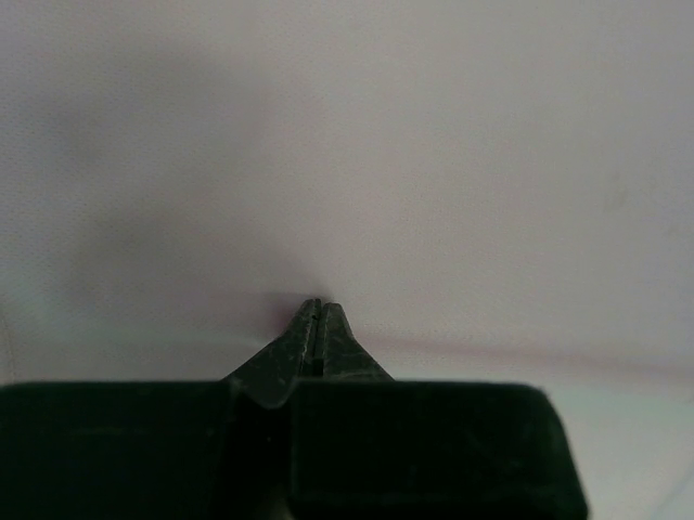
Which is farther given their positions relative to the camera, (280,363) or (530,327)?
(530,327)

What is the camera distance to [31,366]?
0.136m

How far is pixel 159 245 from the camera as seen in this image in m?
0.133

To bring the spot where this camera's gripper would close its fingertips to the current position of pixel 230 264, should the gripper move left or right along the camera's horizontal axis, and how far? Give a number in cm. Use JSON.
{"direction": "left", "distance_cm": 3.0}

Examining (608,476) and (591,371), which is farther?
(608,476)

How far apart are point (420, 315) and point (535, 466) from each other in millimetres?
129

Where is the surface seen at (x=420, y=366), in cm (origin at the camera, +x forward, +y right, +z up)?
(16.5, 3.2, -4.0)

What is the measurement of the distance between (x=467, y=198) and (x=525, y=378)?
83 millimetres

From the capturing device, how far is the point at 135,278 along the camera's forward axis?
0.134 metres

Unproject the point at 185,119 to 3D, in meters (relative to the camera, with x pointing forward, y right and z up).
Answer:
(0.124, -0.045, 0.042)

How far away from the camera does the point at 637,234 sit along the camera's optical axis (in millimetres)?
168

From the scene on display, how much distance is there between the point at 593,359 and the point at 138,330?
18.2 cm

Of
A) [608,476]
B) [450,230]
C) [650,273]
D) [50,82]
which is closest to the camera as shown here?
[50,82]

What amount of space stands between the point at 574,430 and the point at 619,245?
0.088 m

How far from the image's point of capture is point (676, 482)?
0.220 metres

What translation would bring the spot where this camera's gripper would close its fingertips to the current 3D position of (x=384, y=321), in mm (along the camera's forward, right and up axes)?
(7, 22, -4)

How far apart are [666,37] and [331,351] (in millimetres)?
159

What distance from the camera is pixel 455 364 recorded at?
0.551ft

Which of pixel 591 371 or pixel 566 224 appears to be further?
pixel 591 371

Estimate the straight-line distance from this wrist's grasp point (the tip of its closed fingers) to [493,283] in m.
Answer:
0.066

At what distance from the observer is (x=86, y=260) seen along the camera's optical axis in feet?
0.426

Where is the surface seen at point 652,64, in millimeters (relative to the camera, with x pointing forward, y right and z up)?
(148, 110, 70)

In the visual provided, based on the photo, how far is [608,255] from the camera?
16.8 cm

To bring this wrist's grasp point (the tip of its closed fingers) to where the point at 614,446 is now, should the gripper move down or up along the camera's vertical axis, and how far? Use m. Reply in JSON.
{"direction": "down", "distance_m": 0.071}

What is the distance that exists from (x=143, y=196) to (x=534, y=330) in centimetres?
15.2

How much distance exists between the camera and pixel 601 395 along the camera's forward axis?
189mm

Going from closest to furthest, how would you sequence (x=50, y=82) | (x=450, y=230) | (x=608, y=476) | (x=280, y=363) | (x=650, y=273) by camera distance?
(x=280, y=363)
(x=50, y=82)
(x=450, y=230)
(x=650, y=273)
(x=608, y=476)
